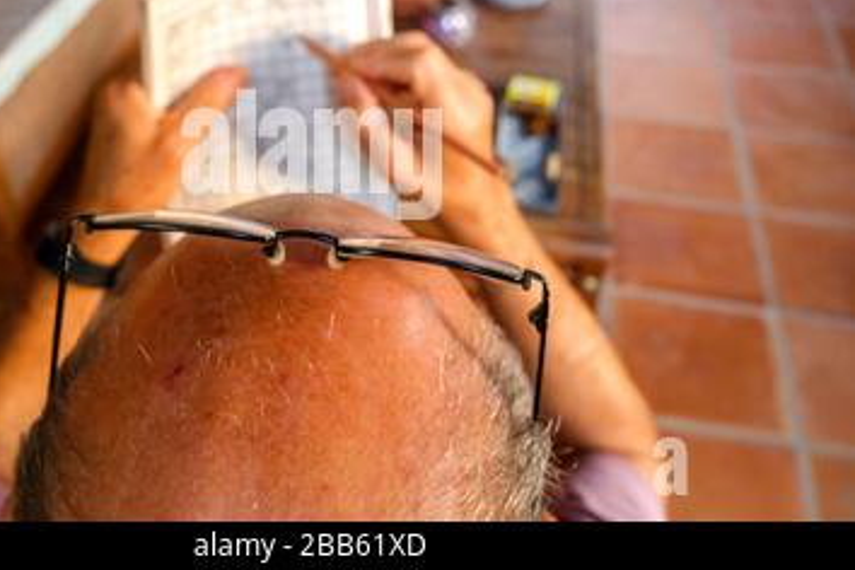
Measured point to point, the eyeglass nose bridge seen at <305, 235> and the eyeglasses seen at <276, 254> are 11 millimeters apart.
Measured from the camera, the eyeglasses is 329 millimeters away.
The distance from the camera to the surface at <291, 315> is 318 millimeters.
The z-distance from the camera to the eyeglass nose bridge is 335 millimeters.
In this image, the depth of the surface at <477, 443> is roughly 333 millimeters.
